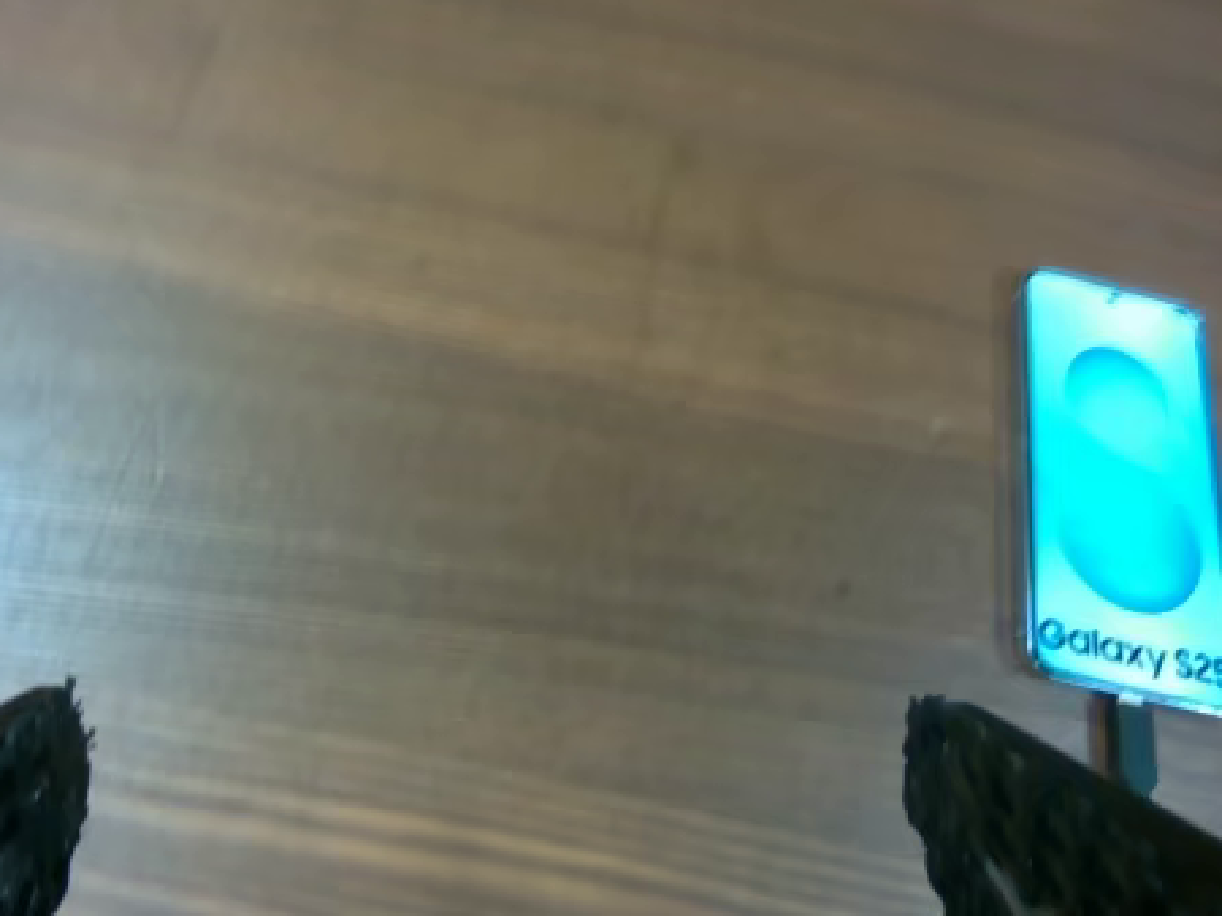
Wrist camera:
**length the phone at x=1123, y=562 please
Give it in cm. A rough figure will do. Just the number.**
15

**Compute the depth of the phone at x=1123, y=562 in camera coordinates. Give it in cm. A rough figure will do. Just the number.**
28

